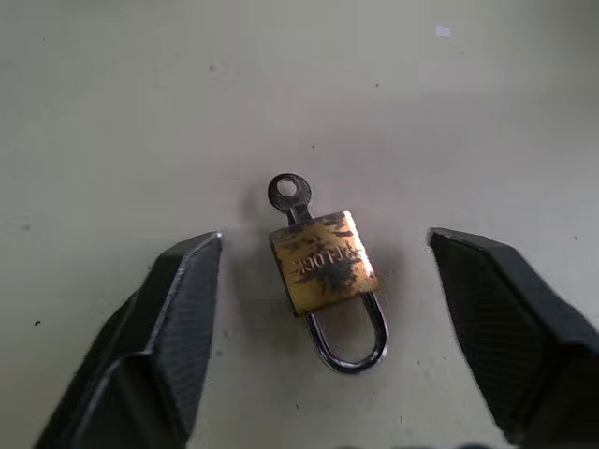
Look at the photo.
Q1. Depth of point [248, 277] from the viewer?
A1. about 106 mm

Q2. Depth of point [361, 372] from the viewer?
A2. about 95 mm

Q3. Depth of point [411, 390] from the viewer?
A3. about 94 mm

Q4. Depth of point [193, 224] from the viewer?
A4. about 110 mm

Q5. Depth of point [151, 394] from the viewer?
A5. about 61 mm

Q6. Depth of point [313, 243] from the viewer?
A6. about 95 mm

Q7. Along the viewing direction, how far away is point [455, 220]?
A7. about 115 mm

